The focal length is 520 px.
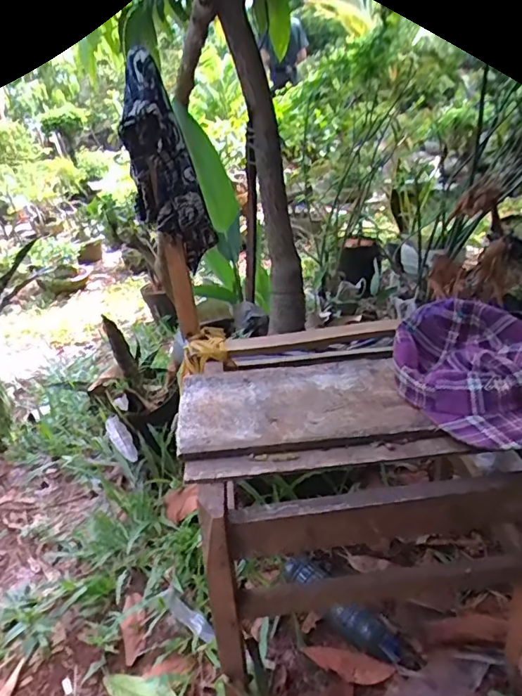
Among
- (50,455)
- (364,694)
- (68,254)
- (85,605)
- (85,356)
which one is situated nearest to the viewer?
(364,694)

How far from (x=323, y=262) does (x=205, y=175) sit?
860 mm

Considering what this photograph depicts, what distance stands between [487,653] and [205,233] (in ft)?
2.583

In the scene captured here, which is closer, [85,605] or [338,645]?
[338,645]

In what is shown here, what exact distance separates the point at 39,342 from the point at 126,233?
0.600 meters

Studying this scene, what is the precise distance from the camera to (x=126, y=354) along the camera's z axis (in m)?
1.199

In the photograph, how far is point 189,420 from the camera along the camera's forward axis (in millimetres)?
654

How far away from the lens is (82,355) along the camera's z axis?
1970 millimetres

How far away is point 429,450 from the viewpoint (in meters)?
0.601

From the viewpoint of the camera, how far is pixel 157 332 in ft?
6.793

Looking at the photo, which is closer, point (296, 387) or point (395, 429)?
point (395, 429)

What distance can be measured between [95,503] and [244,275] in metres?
0.685

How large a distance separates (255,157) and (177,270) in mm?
405

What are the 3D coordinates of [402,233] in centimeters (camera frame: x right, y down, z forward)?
(68.1, -55.5, 248.8)

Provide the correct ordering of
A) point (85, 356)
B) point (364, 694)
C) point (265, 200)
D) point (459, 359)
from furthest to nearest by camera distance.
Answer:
1. point (85, 356)
2. point (265, 200)
3. point (364, 694)
4. point (459, 359)

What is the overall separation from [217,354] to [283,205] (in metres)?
0.427

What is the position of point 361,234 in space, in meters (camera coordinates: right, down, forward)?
(0.443, -0.499, 2.262)

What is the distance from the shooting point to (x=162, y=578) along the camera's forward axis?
0.973 meters

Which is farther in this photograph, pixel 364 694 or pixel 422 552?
pixel 422 552

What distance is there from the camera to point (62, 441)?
1.371 metres

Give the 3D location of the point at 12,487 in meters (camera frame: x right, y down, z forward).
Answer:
(-0.634, 0.356, 1.314)

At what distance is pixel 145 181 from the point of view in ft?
2.332

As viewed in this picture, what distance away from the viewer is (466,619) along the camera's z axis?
0.847m
